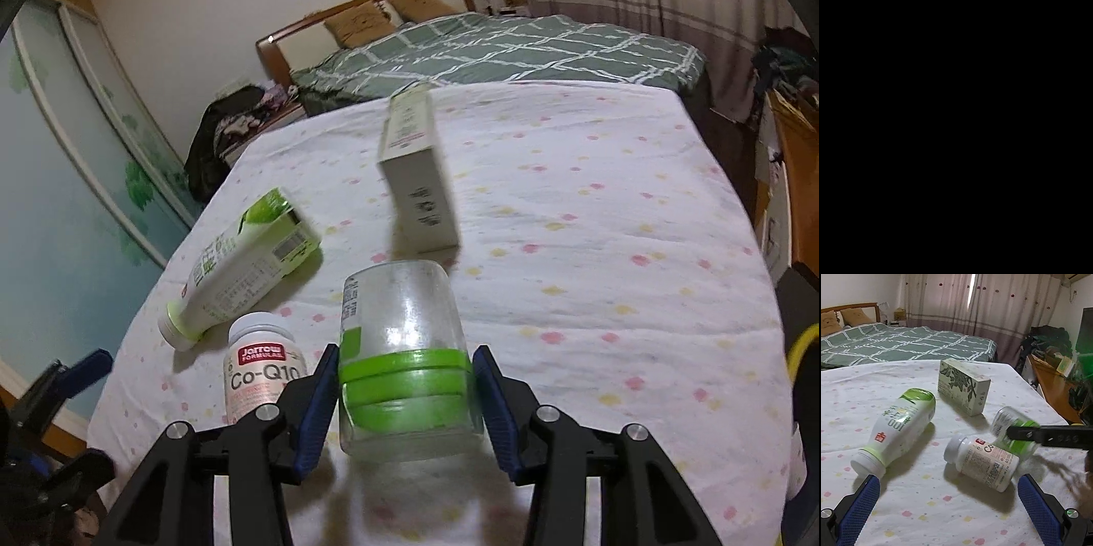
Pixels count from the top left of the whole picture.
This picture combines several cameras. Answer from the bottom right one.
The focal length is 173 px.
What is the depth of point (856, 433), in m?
0.238
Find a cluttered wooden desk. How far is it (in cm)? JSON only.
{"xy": [1052, 385], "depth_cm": 108.0}
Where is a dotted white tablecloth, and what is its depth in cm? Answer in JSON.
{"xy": [920, 526], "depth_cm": 15.2}
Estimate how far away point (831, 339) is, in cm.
137.8
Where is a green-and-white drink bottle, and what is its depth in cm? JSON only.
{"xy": [898, 428], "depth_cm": 19.1}
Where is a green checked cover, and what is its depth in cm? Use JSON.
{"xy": [892, 344], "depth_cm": 138.2}
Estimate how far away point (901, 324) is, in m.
2.856
